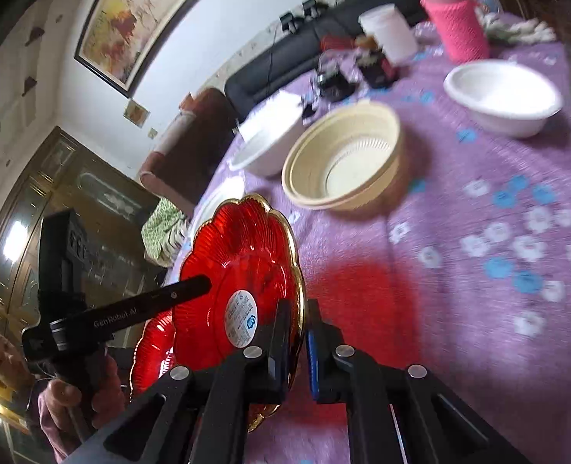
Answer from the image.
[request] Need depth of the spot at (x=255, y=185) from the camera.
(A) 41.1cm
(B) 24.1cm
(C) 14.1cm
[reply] (A) 41.1cm
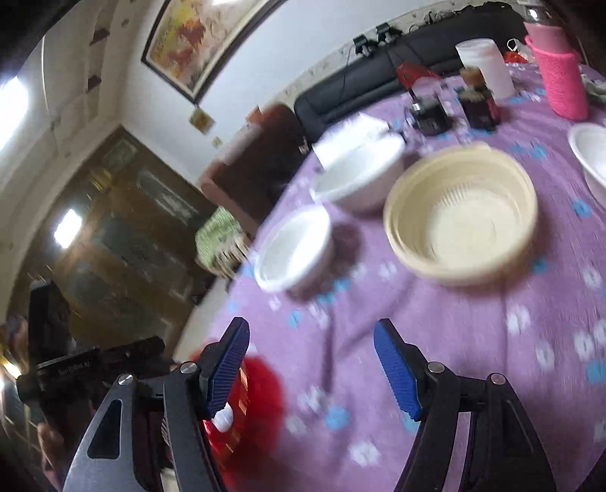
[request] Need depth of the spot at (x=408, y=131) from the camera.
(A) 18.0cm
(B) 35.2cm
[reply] (B) 35.2cm
